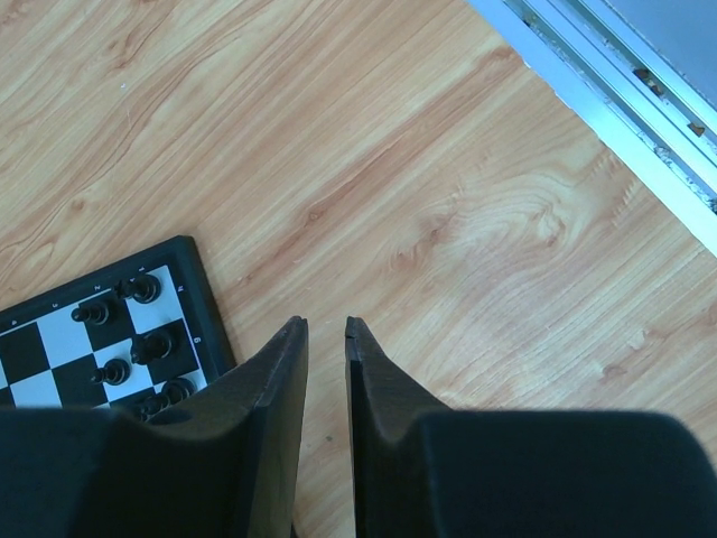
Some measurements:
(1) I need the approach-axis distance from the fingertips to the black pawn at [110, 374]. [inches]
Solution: 2.0 inches
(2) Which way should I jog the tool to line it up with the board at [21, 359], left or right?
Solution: left
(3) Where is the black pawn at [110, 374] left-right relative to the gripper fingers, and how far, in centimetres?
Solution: 13.3 centimetres left
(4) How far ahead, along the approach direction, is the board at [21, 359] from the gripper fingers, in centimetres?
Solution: 6.7 centimetres
